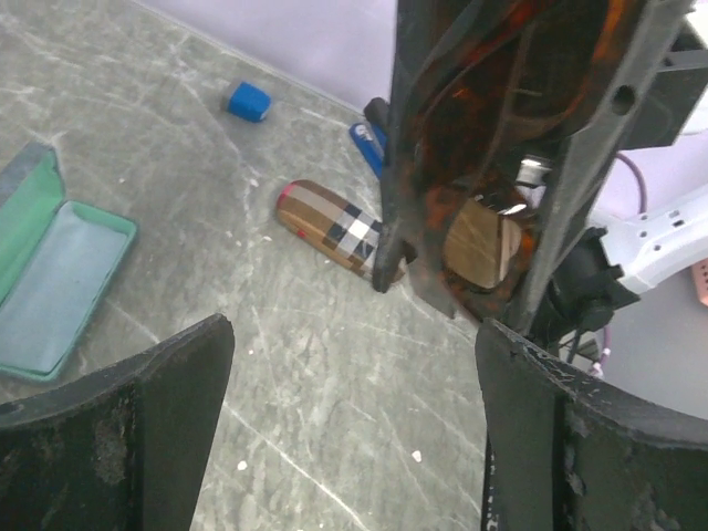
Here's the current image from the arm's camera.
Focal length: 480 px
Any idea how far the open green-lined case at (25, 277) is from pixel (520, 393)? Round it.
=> Roughly 42 centimeters in a straight line.
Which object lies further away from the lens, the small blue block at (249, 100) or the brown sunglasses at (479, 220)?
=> The small blue block lies farther out.
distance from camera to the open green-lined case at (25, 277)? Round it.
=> The depth is 39 centimeters.
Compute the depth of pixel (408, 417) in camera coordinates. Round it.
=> About 46 centimeters.
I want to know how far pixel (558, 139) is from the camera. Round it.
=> Its depth is about 15 centimeters.
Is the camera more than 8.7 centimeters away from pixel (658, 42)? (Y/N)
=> Y.
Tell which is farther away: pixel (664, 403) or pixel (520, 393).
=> Pixel (664, 403) is the more distant one.
